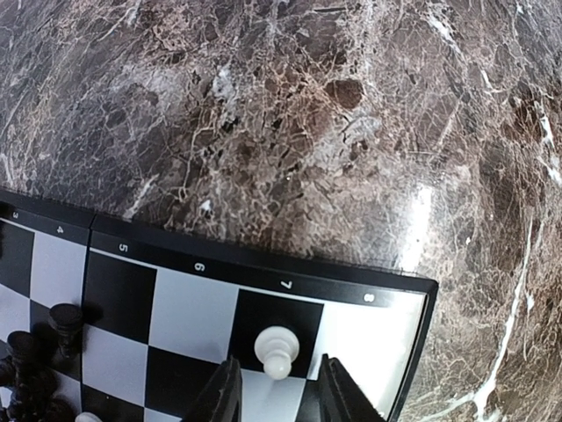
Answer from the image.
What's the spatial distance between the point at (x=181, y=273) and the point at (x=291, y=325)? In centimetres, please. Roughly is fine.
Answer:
Approximately 4 centimetres.
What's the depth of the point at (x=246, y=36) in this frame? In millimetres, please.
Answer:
About 127 millimetres.
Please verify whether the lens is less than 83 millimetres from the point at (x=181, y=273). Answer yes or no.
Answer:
No
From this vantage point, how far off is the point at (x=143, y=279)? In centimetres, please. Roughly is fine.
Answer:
Estimated at 11 centimetres.
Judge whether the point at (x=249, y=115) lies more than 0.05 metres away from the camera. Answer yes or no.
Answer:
Yes
